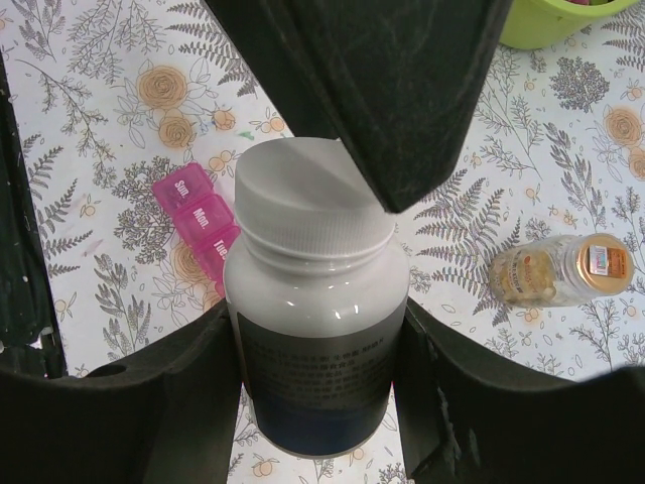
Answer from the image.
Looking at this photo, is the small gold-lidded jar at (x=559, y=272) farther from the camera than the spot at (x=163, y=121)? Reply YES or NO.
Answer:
NO
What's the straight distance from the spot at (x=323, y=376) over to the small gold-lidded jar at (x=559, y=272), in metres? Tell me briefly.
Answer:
Estimated: 0.220 metres.
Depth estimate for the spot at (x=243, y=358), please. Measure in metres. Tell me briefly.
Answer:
Maybe 0.114 metres.
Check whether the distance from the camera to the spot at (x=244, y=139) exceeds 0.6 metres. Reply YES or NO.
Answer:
NO
